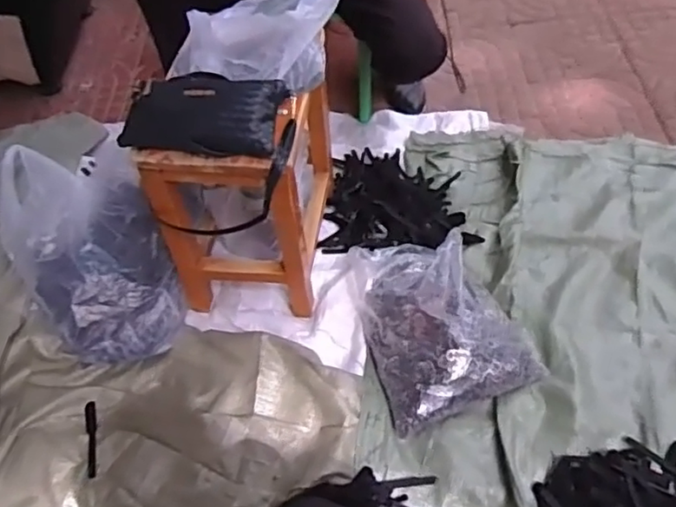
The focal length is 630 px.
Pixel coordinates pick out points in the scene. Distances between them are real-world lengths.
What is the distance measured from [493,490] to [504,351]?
20.1 centimetres

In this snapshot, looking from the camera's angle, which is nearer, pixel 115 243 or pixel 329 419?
pixel 329 419

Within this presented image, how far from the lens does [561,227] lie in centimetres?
115.2

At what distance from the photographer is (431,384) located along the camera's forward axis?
924mm

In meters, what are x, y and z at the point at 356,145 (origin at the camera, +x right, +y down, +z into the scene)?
(0.038, -0.227, 1.316)

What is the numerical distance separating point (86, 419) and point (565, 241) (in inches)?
33.99

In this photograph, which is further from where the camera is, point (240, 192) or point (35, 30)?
point (35, 30)

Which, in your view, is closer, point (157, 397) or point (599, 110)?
point (157, 397)

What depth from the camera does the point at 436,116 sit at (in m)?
1.347

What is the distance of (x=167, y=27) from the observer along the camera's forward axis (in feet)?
3.825

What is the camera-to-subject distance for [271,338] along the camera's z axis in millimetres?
996

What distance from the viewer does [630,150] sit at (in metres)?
1.234

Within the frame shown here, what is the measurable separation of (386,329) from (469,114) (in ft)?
1.829

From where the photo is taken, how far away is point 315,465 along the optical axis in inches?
34.30

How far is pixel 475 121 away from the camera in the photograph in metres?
1.311

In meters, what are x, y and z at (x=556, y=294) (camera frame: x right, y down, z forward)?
(0.372, 0.070, 1.071)

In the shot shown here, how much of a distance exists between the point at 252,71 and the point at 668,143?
2.845 feet

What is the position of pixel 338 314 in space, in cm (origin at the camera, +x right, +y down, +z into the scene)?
(0.1, 10.3, 105.9)

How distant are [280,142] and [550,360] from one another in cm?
54.9

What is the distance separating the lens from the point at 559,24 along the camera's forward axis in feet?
4.968

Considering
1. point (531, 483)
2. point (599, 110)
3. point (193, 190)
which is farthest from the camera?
point (599, 110)

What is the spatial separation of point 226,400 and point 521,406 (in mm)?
454

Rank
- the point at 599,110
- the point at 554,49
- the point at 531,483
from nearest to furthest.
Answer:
the point at 531,483
the point at 599,110
the point at 554,49
